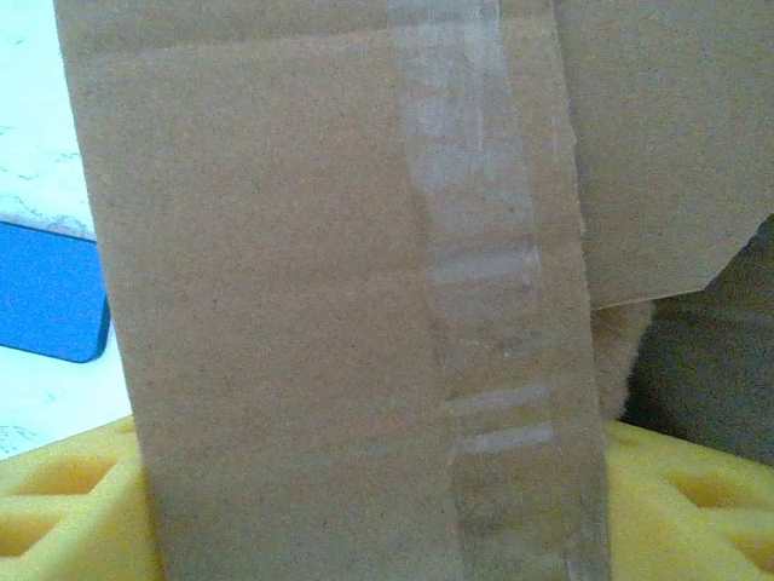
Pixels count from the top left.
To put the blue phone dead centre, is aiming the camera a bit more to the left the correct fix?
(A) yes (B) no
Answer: (A) yes
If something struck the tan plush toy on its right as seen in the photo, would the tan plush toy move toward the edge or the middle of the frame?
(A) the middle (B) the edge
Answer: (A) the middle
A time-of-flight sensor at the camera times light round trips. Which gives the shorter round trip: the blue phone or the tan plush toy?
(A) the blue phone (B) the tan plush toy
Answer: (B) the tan plush toy
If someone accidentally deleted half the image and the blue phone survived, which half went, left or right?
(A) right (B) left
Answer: (A) right
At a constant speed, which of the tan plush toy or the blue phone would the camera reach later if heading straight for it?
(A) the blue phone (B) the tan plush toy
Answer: (A) the blue phone
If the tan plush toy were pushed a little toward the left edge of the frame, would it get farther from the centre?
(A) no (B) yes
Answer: (A) no
